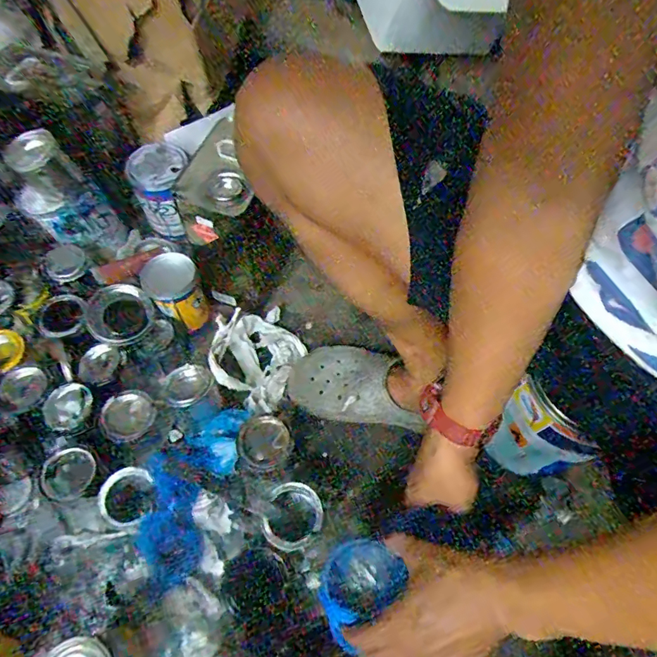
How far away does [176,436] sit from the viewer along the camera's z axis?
2.101 feet

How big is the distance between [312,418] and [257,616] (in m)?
0.259

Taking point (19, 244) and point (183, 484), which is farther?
point (19, 244)

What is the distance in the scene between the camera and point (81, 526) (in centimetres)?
59.8

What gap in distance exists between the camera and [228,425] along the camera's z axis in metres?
0.647

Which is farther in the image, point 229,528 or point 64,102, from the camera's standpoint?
point 64,102

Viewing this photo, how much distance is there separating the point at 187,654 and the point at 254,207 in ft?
1.836

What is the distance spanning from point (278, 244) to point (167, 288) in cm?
17.8

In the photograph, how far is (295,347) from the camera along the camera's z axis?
73.4 centimetres

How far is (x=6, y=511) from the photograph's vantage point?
0.600m

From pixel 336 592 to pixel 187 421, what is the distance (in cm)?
30.6

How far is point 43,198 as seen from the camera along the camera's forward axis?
0.672 m

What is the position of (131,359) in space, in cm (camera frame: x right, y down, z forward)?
(-28.6, 4.5, 66.3)

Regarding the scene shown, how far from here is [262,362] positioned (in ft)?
2.370

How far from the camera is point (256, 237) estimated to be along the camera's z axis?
25.49 inches

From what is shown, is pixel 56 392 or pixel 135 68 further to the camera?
pixel 135 68

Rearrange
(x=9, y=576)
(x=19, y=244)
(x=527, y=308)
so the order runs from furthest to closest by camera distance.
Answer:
(x=19, y=244) → (x=9, y=576) → (x=527, y=308)

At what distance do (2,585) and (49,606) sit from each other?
0.211ft

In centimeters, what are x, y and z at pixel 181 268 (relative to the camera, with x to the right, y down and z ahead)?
(-21.3, -8.7, 66.6)

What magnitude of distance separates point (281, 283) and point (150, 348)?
0.224m

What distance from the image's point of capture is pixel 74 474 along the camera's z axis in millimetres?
596

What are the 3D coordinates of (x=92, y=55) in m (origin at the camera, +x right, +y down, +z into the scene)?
(-0.356, -0.413, 0.691)

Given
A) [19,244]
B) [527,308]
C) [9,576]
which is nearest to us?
[527,308]
